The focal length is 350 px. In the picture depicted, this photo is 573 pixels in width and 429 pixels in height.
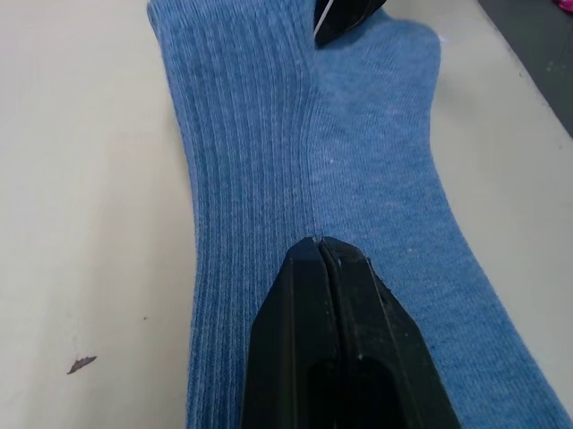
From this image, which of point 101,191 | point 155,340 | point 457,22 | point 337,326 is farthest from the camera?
point 457,22

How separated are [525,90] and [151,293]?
6.34 inches

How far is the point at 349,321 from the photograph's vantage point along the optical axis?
0.198ft

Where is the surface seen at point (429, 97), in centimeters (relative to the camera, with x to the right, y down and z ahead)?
(5.4, -4.3, 13.1)

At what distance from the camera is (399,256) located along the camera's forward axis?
0.097 metres

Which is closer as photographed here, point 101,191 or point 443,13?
point 101,191

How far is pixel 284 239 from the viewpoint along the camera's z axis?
0.098m

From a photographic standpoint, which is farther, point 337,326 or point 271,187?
point 271,187

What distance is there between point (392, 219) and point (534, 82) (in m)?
0.099

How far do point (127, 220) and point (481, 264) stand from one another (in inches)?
4.37

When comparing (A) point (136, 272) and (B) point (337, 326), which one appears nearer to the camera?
(B) point (337, 326)

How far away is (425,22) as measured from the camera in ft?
0.559

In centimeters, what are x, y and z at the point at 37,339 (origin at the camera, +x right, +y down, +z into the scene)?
(-7.1, 3.6, 10.0)

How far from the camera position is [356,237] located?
0.100 metres

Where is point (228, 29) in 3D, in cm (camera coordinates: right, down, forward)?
(-1.6, -5.2, 9.9)

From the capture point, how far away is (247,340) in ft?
0.273

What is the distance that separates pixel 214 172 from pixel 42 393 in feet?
0.245

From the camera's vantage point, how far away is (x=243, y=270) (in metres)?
0.093

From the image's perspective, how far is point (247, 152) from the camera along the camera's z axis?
0.351 feet

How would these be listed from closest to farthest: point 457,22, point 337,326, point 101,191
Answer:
point 337,326
point 101,191
point 457,22

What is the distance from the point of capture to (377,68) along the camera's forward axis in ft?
0.440

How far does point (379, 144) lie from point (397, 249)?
0.126ft

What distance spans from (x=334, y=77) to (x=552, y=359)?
10.7cm
